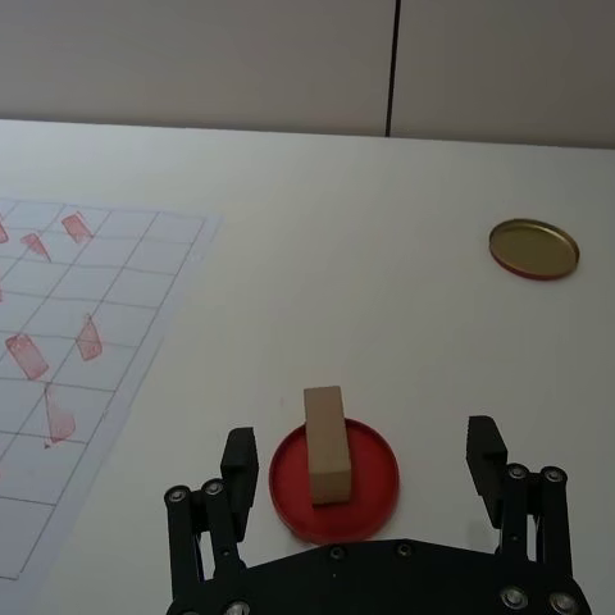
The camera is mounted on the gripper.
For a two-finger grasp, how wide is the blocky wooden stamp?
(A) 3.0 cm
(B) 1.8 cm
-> B
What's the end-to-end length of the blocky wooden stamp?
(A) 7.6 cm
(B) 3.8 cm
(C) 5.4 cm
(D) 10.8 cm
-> C
